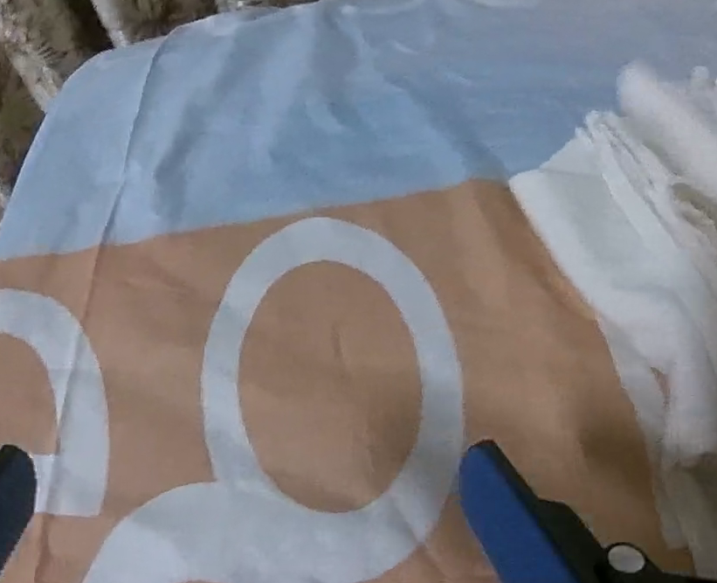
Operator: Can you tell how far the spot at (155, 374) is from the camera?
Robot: About 213 millimetres.
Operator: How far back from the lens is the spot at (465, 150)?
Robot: About 271 millimetres.
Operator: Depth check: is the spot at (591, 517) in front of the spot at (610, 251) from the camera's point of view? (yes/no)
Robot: Yes.
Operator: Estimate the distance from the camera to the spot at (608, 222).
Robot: About 217 millimetres.
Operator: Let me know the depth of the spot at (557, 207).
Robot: About 214 millimetres.
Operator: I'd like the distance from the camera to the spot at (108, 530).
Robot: About 173 millimetres.
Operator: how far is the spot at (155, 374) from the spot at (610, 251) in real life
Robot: About 196 millimetres.
